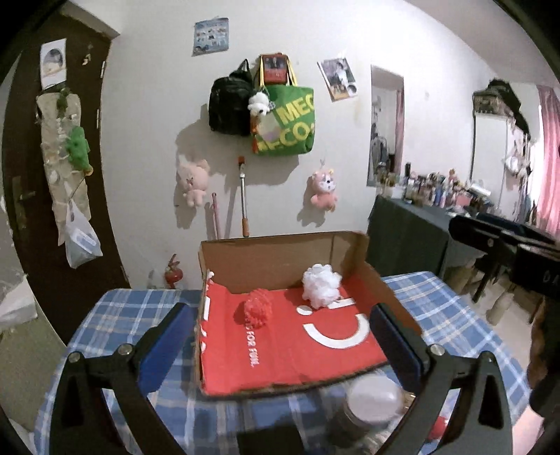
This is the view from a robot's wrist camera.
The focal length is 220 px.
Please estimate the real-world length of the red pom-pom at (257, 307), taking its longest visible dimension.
7.6 centimeters
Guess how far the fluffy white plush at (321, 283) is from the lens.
41.9 centimeters
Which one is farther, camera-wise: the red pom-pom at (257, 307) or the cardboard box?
the cardboard box
